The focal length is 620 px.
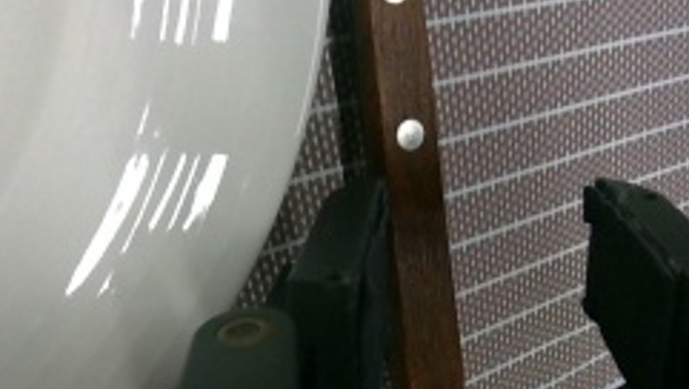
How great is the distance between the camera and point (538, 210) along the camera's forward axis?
0.492 feet

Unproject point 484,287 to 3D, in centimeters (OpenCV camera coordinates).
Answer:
(3.5, 2.3, 15.0)

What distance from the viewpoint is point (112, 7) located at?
0.079m

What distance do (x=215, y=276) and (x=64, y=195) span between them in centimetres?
2.1

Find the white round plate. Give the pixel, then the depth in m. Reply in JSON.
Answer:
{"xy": [47, 110], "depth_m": 0.081}

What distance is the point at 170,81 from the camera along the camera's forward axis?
0.265 feet

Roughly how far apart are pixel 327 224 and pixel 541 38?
81 millimetres

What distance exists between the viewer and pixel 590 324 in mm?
168

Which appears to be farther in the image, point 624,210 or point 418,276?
point 418,276

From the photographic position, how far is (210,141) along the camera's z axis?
83mm

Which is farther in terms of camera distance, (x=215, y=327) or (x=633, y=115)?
(x=633, y=115)

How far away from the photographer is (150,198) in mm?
83

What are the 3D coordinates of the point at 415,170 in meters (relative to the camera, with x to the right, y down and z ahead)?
(0.013, -0.004, 0.107)

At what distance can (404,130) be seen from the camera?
4.14 inches

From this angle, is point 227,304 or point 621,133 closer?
point 227,304

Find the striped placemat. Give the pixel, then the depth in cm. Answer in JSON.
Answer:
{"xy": [576, 35], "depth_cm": 14.1}

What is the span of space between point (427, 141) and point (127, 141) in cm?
4.8

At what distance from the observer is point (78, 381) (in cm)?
8.4

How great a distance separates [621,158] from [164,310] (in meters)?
0.123

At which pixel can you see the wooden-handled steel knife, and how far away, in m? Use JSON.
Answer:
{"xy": [404, 138], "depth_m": 0.104}
